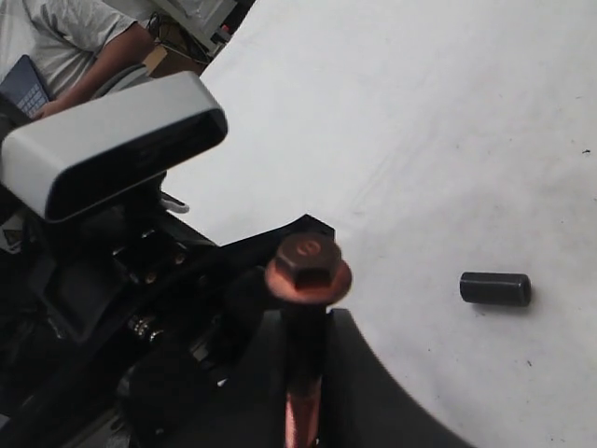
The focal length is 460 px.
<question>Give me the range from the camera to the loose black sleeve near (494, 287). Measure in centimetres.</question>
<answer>About 25.0 cm</answer>
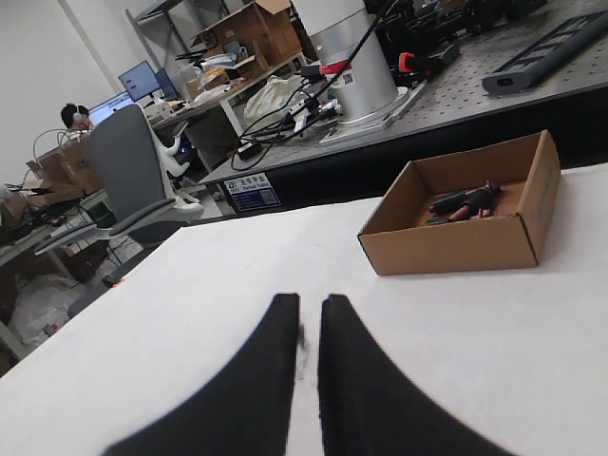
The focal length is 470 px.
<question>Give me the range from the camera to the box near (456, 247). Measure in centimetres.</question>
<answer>About 39.4 cm</answer>
